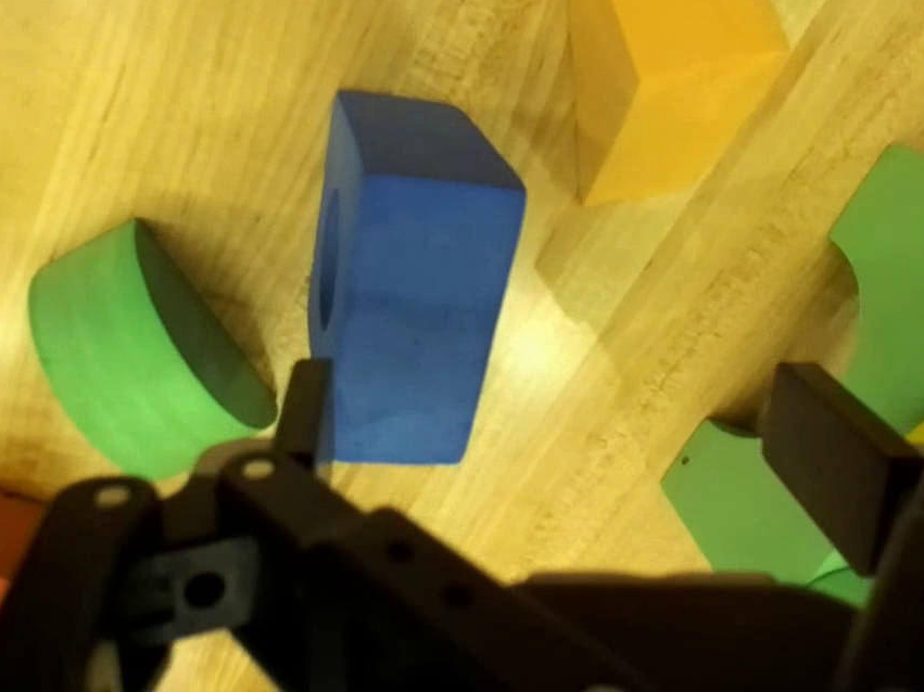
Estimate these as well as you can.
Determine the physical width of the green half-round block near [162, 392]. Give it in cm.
5.1

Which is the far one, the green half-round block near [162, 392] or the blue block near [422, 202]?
green half-round block

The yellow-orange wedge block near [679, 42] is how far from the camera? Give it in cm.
18.9

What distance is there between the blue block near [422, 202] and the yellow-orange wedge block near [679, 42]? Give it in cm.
7.8

